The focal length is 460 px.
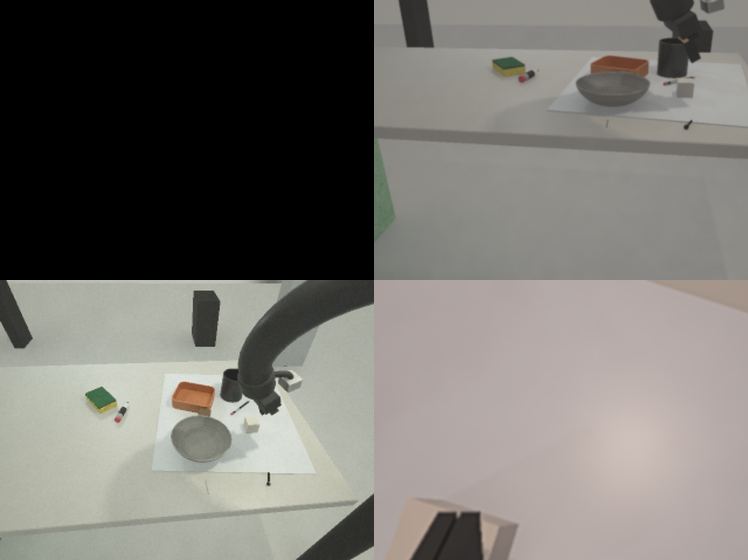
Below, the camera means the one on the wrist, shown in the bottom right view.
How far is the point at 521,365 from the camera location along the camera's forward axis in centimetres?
20.1

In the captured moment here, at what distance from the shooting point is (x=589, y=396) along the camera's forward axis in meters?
0.195

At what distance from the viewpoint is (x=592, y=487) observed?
0.614ft

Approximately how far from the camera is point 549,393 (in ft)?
0.647

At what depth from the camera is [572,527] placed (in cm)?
18.5

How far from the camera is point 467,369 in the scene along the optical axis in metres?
0.203

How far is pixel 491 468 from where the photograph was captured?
193mm
